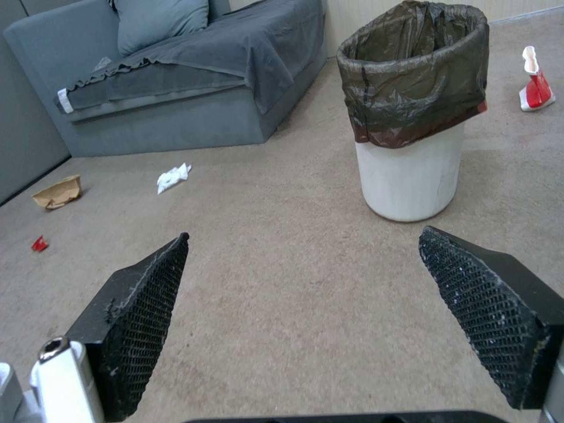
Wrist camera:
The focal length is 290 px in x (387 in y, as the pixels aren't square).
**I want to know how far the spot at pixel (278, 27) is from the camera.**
approximately 997 mm

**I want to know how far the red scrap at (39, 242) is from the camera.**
approximately 1014 mm

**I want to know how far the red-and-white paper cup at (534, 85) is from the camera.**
approximately 709 mm

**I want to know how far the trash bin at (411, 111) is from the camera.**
approximately 462 mm

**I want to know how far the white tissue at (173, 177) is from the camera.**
approximately 1077 mm

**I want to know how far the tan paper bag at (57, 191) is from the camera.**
approximately 1232 mm

